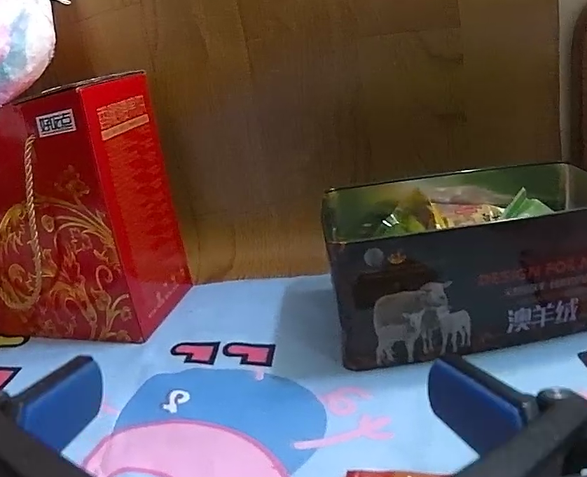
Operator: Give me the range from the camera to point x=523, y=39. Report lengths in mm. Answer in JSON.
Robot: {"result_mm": 382}
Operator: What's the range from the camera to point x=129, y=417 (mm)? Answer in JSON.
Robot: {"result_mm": 290}
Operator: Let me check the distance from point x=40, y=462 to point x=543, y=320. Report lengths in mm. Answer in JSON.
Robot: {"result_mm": 296}
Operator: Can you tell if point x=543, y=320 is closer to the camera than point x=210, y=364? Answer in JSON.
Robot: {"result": true}
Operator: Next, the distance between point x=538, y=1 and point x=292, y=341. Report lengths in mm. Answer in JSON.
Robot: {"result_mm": 333}
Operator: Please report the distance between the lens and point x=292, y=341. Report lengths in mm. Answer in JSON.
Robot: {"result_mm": 351}
